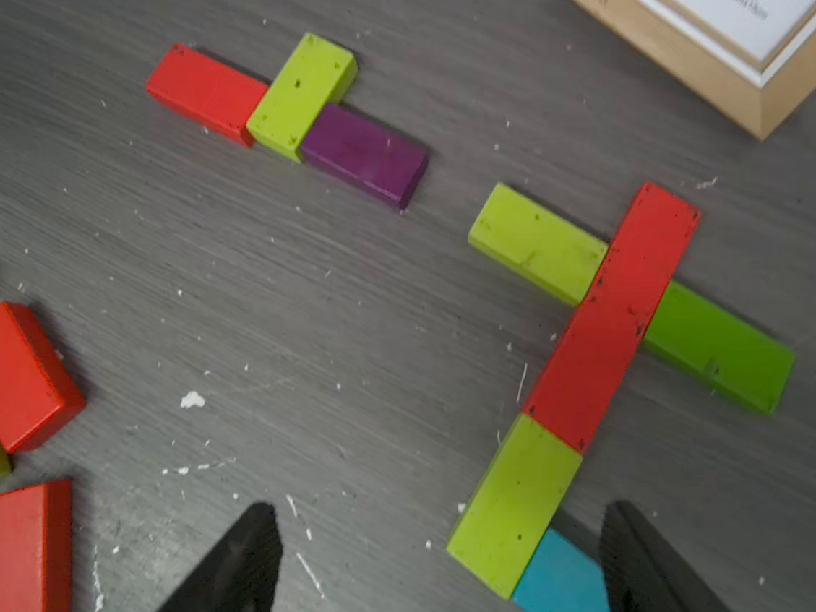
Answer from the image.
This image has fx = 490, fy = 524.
<question>What's the approach distance from the fingertips to the teal block near (563, 606)?</question>
<answer>0.048 meters</answer>
<question>what's the side-to-side gap from the fingers to the teal block near (563, 606)</question>
<answer>Right 0.044 meters</answer>
